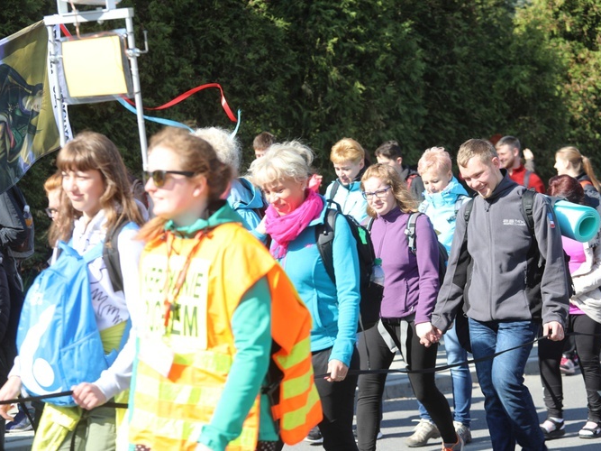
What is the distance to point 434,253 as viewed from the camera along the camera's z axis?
11522mm

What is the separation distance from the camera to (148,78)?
20127 mm

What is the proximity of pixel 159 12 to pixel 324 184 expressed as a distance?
15.3ft

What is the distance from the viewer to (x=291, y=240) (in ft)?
29.6

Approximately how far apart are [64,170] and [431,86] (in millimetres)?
21680

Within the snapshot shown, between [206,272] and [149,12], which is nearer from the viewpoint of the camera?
[206,272]

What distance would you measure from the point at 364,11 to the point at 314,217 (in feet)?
50.2

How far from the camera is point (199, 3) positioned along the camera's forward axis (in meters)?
21.5

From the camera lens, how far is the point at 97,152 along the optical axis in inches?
270

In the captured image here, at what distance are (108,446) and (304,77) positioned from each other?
56.6ft

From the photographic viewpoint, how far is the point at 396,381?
1688 cm

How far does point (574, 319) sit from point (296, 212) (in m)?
5.47

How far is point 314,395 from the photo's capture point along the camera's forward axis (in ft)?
20.4

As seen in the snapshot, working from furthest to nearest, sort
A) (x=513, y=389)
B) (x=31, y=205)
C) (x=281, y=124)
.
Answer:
(x=281, y=124) > (x=31, y=205) > (x=513, y=389)

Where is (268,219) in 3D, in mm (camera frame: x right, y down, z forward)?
(-153, -28, 9124)

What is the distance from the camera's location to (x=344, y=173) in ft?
50.6

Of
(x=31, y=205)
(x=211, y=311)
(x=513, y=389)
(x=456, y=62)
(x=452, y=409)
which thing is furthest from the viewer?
(x=456, y=62)

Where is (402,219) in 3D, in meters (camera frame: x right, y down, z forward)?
(0.63, -0.04, 11.70)

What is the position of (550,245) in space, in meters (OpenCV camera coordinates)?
(1.33, 0.11, 10.06)

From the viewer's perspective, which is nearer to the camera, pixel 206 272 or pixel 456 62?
pixel 206 272

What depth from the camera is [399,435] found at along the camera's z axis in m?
13.9

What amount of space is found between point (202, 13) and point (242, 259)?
1636cm

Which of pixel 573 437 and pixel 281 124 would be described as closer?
pixel 573 437
